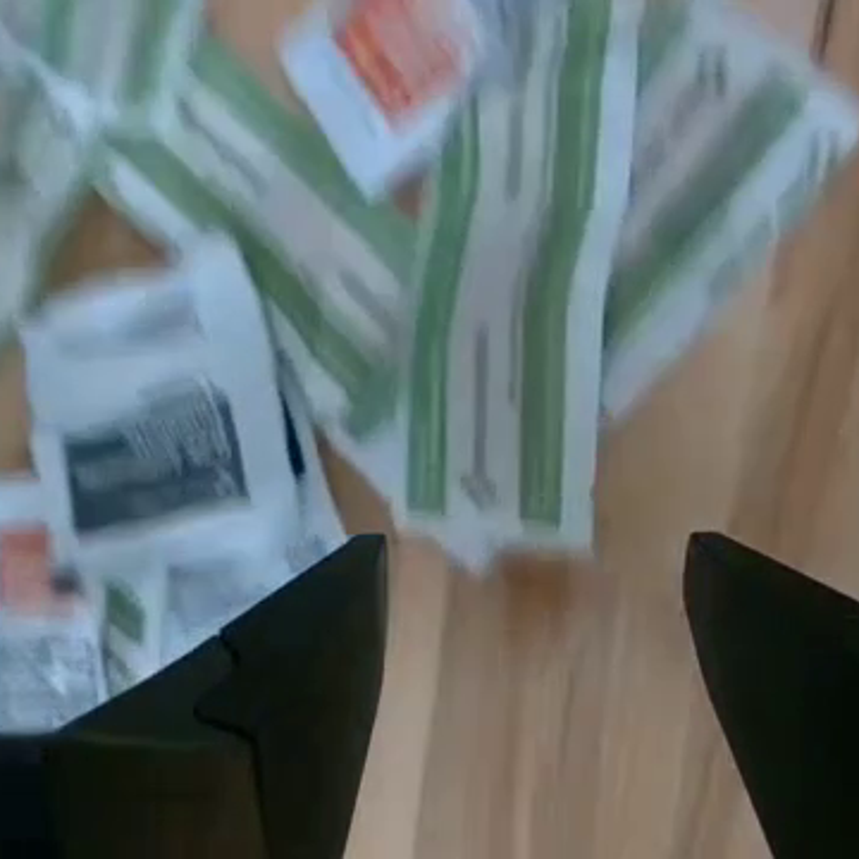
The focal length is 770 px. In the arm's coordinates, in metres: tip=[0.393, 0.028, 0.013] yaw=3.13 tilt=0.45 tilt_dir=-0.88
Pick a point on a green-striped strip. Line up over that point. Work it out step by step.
Green-striped strip: pixel (452, 201)
Going straight down, the gripper lands at: (564, 543)
Error right in the image ≈ -0.019 m
Error up in the image ≈ 0.057 m
Image right, in the arm's axes = (cos(yaw), sin(yaw)) = (cos(3.13), sin(3.13)) = (-1.000, 0.012)
Image up, in the arm's axes = (-sin(yaw), cos(yaw)) = (-0.012, -1.000)
Move = error right · image right + error up · image up = -0.019 · (-1.000, 0.012) + 0.057 · (-0.012, -1.000) = (0.018, -0.057) m
New position = tip + move = (0.393, 0.028) + (0.018, -0.057) = (0.411, -0.029) m
Distance to move = √(0.018² + (-0.057)²) = 0.060 m
Lined up already (within 0.02 m)? 0.060 ≥ 0.02, so no
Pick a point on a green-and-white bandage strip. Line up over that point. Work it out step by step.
Green-and-white bandage strip: pixel (235, 170)
Going straight down, the gripper lands at: (564, 543)
Error right in the image ≈ -0.060 m
Error up in the image ≈ 0.065 m
Image right, in the arm's axes = (cos(yaw), sin(yaw)) = (cos(3.13), sin(3.13)) = (-1.000, 0.012)
Image up, in the arm's axes = (-sin(yaw), cos(yaw)) = (-0.012, -1.000)
Move = error right · image right + error up · image up = -0.060 · (-1.000, 0.012) + 0.065 · (-0.012, -1.000) = (0.059, -0.066) m
New position = tip + move = (0.393, 0.028) + (0.059, -0.066) = (0.452, -0.038) m
Distance to move = √(0.059² + (-0.066)²) = 0.089 m
Lined up already (within 0.02 m)? 0.089 ≥ 0.02, so no
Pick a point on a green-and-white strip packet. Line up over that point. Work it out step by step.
Green-and-white strip packet: pixel (533, 177)
Going straight down, the gripper lands at: (564, 543)
Error right in the image ≈ -0.005 m
Error up in the image ≈ 0.059 m
Image right, in the arm's axes = (cos(yaw), sin(yaw)) = (cos(3.13), sin(3.13)) = (-1.000, 0.012)
Image up, in the arm's axes = (-sin(yaw), cos(yaw)) = (-0.012, -1.000)
Move = error right · image right + error up · image up = -0.005 · (-1.000, 0.012) + 0.059 · (-0.012, -1.000) = (0.004, -0.059) m
New position = tip + move = (0.393, 0.028) + (0.004, -0.059) = (0.397, -0.031) m
Distance to move = √(0.004² + (-0.059)²) = 0.059 m
Lined up already (within 0.02 m)? 0.059 ≥ 0.02, so no
